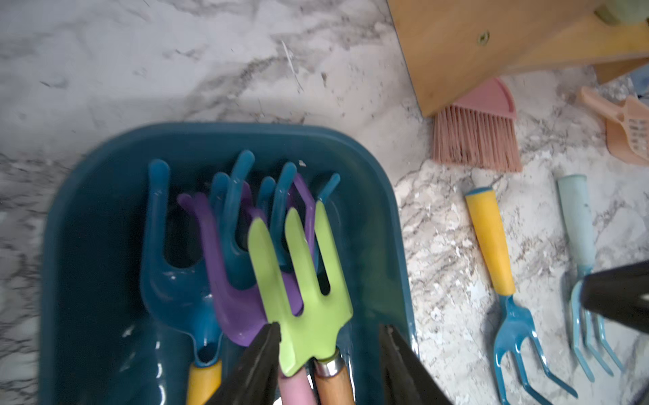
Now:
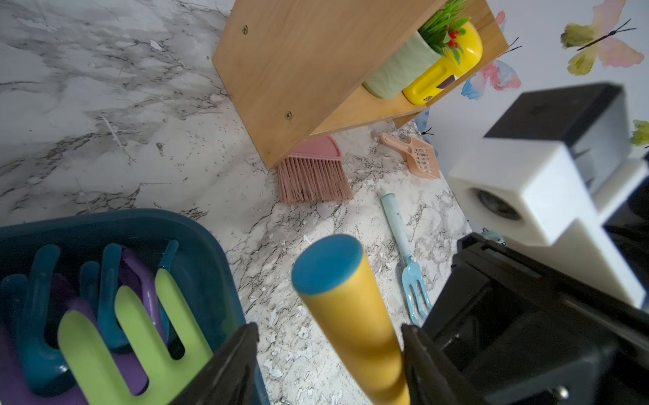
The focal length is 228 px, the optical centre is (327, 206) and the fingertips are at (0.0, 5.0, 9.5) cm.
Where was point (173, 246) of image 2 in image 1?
[335, 179]
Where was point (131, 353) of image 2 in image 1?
[292, 273]
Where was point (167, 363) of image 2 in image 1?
[318, 295]
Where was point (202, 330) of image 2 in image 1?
[345, 275]
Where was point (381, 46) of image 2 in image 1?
out of view
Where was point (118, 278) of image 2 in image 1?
[287, 201]
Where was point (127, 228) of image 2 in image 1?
[301, 150]
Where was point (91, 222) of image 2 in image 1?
[279, 132]
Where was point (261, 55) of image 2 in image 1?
out of view
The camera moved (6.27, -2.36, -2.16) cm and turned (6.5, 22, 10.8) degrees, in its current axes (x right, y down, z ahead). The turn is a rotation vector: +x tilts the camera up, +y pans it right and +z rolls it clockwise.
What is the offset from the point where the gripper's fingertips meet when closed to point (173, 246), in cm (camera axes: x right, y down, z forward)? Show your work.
In image 1: (335, 179)
Lens distortion: small
With the camera's turn undone = (335, 179) rotated by (-6.5, -22, -10.8) degrees = (242, 212)
Disparity in x = 242 - 173 = 69 px
Pixels from centre = 242 - 327 = -85 px
Depth = (focal length × move right - pixels from centre × move ahead) / disparity = (228 × 6.27 - (-85) × (-2.16)) / 69 = (1429.56 - 183.6) / 69 = 1245.96 / 69 = 18.1 cm
Right of the camera ≈ -12.3 cm
Down from the camera ≈ 3.0 cm
From the fingertips = (right, down, depth) - fingertips = (-12.3, 3.0, 18.1) - (0.0, 5.0, 9.5) = (-12.3, -2.0, 8.6) cm
Between the fingers? no
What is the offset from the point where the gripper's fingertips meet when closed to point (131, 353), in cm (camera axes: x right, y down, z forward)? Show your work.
In image 1: (292, 273)
Lens distortion: small
With the camera's turn undone = (292, 273) rotated by (-6.5, -22, -10.8) degrees = (207, 330)
Disparity in x = 207 - 131 = 76 px
Pixels from centre = 207 - 327 = -120 px
Depth = (focal length × move right - pixels from centre × move ahead) / disparity = (228 × 6.27 - (-120) × (-2.16)) / 76 = (1429.56 - 259.2) / 76 = 1170.36 / 76 = 15.4 cm
Right of the camera ≈ -13.3 cm
Down from the camera ≈ 9.3 cm
From the fingertips = (right, down, depth) - fingertips = (-13.3, 9.3, 15.4) - (0.0, 5.0, 9.5) = (-13.3, 4.3, 5.9) cm
Between the fingers? no
